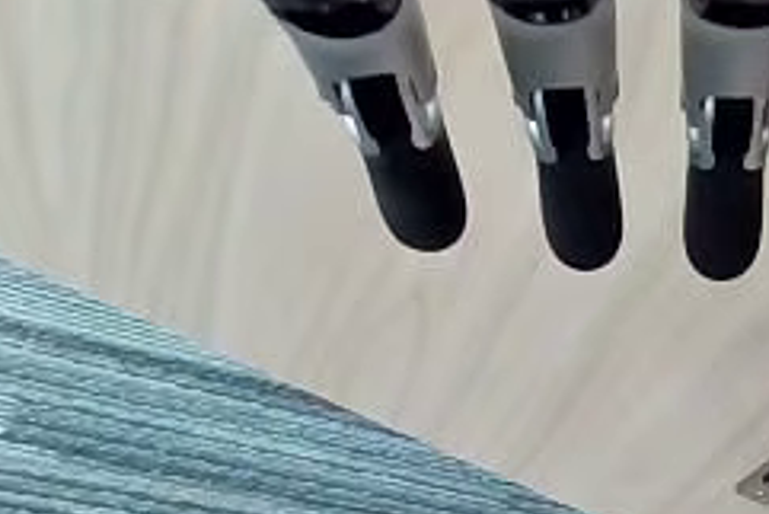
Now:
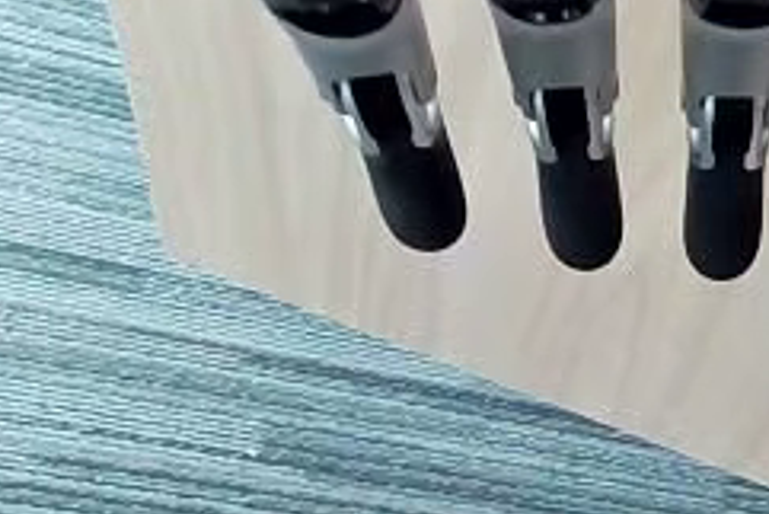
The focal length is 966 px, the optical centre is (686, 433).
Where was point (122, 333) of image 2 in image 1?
out of view
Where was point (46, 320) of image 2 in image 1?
out of view
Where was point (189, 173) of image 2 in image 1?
out of view
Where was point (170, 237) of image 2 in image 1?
out of view
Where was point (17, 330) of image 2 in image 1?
out of view
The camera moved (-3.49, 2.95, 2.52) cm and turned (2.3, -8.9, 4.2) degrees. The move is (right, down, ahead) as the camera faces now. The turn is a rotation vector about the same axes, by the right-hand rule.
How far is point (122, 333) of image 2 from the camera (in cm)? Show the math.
In image 1: out of view, so can't triangulate
Depth by eye ≈ 49.4 cm
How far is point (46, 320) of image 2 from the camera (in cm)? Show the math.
In image 1: out of view, so can't triangulate
Depth by eye ≈ 48.6 cm
